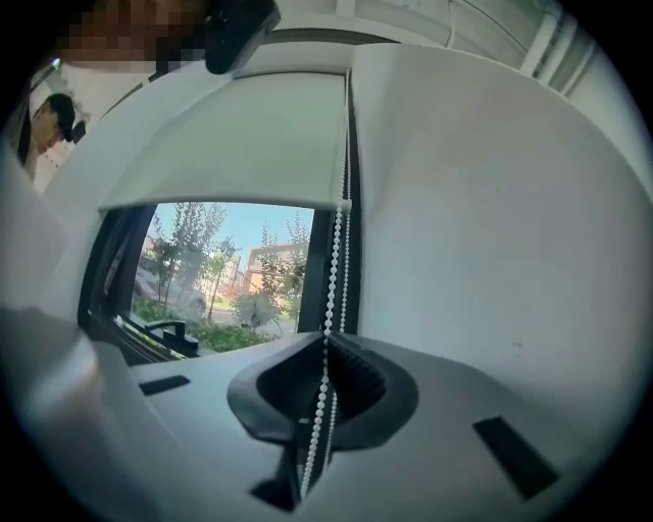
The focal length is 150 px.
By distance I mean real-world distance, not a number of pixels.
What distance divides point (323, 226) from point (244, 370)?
249mm

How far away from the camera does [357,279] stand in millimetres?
213

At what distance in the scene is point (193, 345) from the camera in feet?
0.918

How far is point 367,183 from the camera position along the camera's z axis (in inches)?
9.40

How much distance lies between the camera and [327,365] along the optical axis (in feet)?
0.320

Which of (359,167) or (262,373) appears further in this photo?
(359,167)

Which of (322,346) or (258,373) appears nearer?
(258,373)

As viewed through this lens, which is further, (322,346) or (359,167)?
(359,167)

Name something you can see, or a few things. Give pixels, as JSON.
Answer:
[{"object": "white bead chain", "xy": [333, 256]}, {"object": "pale fabric roller blind", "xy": [235, 144]}, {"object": "plain white wall", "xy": [489, 205]}, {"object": "dark-framed window", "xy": [229, 281]}]

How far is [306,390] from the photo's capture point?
80mm

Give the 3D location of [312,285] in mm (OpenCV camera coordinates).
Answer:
(-23, 42, 242)

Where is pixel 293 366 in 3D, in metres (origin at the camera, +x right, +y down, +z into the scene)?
(-0.018, 0.056, 0.070)

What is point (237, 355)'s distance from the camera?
6.4 centimetres

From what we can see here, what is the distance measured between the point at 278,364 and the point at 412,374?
0.195ft

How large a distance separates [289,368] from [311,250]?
0.208 meters

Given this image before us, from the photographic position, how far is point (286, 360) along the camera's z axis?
0.066 metres

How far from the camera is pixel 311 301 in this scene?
23.3 centimetres

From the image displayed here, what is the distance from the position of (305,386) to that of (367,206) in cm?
23.2
